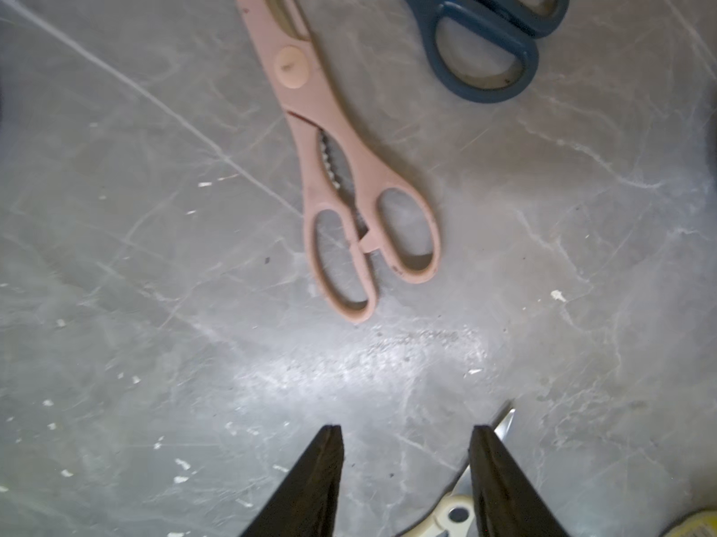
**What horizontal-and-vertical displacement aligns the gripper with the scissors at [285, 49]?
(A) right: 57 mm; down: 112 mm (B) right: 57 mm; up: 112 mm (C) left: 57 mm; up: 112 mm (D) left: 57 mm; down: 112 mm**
C

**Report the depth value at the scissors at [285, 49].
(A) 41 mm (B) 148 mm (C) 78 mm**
B

